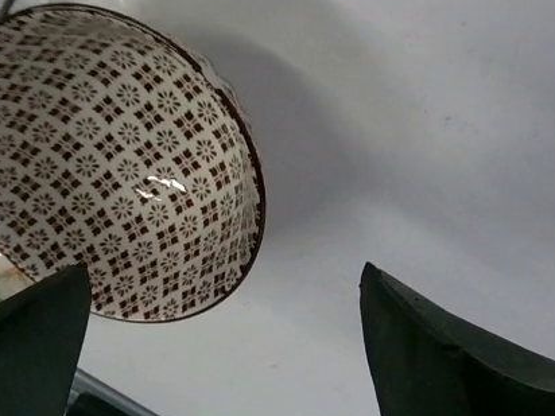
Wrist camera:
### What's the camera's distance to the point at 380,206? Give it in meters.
0.222 meters

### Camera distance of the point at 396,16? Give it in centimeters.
18.5 centimeters

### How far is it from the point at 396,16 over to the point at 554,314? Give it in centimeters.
14.1 centimeters

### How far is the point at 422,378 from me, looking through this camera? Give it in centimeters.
9.6 centimeters

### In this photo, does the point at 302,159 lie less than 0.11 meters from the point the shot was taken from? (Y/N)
N

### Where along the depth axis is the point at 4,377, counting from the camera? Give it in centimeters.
9.3 centimeters

